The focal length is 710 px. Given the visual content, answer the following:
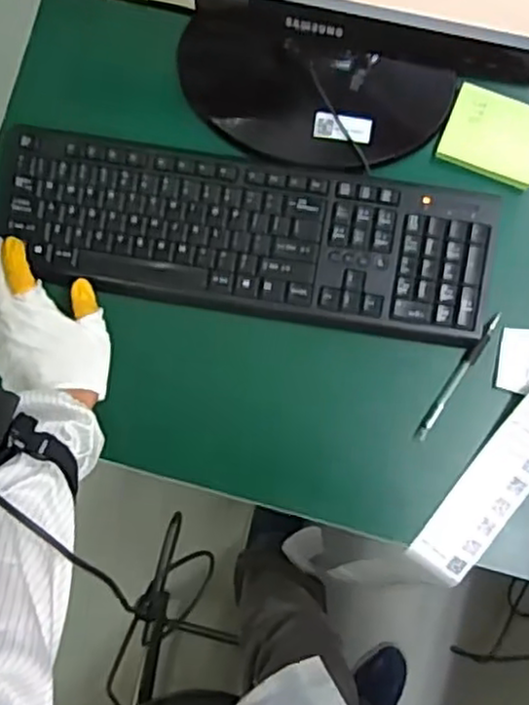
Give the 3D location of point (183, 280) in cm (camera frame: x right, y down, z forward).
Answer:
(-6.9, -5.8, 60.3)

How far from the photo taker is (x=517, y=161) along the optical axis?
24.28 inches

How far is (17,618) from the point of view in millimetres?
372

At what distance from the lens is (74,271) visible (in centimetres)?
60.0

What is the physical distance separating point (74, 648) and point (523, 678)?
2.313 feet

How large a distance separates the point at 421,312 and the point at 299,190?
145 mm

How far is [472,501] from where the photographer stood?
1.909 ft

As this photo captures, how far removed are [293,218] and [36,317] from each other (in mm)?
227

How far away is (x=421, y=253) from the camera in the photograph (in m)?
0.596

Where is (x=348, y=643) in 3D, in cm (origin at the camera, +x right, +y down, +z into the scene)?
(13.8, 48.5, 114.1)

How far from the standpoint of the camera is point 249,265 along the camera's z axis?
1.976 ft

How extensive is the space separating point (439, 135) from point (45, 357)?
1.262 feet

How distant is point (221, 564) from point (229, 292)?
2.304 feet

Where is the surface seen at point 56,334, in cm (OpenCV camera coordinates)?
(-16.7, -1.2, 56.9)

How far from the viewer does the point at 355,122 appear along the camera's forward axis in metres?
0.623

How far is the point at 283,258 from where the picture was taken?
1.978 feet

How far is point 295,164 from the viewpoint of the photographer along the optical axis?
2.037 ft

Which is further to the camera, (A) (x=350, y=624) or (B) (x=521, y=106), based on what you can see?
(A) (x=350, y=624)

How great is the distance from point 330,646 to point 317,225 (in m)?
0.490
